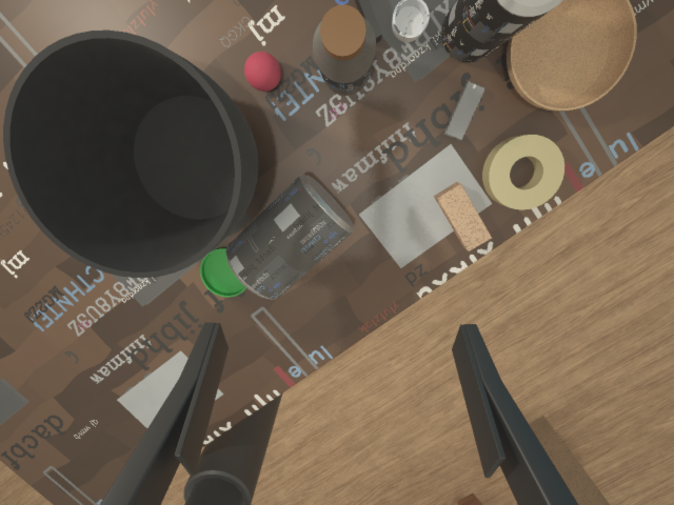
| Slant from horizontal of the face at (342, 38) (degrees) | 0 |
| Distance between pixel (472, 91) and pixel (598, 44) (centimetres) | 11.8 |
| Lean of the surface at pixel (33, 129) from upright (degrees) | 2 |
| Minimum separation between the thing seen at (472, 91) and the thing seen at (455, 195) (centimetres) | 4.1 |
